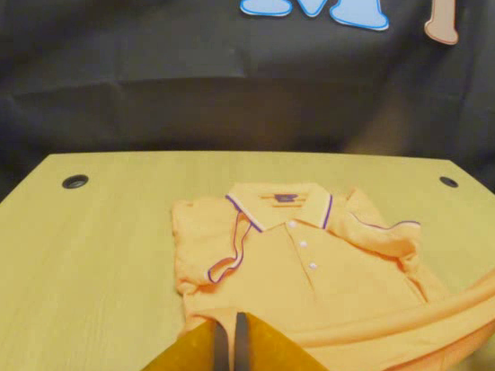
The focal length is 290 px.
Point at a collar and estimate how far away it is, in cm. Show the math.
Pixel: (267, 202)
Edges: (235, 207), (332, 206)
Apparent size = sqrt((332 - 235)^2 + (207 - 206)^2) = 97 px
Actual size: about 15.7 cm
Depth = focal length * actual size / apparent size = 290 * 15.7 / 97 = 46.9 cm
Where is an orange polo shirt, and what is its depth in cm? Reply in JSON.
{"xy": [290, 256], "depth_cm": 35.4}
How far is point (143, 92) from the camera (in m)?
0.616
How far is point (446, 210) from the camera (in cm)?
46.1
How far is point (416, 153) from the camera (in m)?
0.720
